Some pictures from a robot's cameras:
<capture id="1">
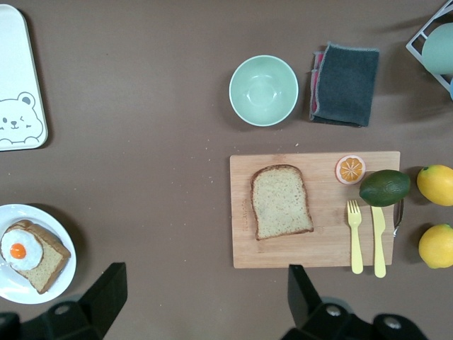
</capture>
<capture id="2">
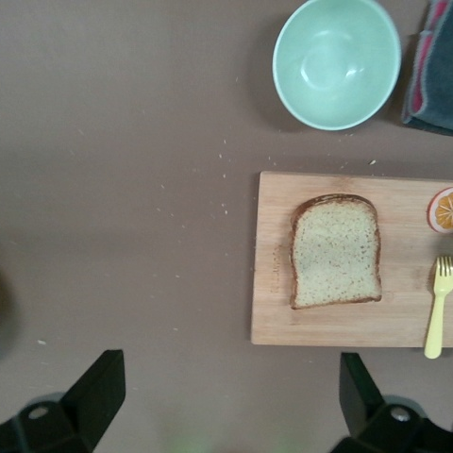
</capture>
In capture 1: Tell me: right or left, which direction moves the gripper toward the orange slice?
right
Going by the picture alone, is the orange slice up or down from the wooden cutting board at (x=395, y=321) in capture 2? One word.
up
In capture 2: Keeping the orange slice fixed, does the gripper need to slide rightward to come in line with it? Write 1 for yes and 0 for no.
1
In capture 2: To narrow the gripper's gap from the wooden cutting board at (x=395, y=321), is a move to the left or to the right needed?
right
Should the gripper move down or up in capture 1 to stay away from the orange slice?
down
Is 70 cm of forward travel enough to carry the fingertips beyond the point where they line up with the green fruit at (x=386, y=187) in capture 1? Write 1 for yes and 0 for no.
1
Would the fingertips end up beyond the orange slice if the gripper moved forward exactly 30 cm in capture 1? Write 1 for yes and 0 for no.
0
